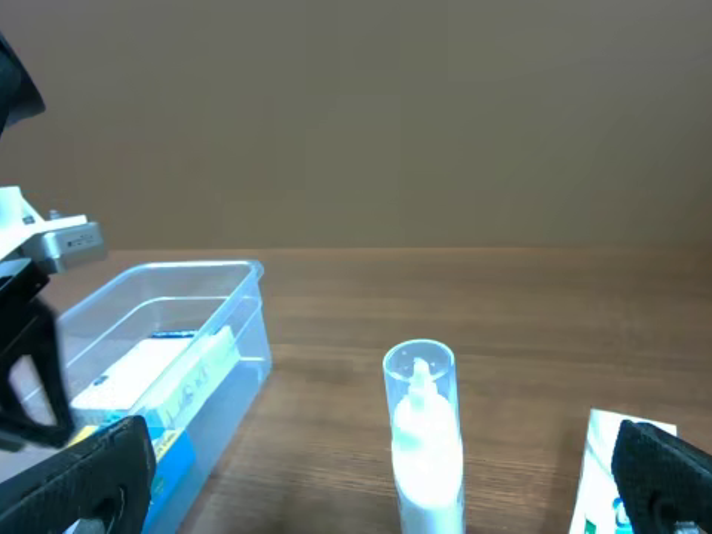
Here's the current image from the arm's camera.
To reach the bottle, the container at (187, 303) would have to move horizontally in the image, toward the right.
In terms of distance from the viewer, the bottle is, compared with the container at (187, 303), closer.
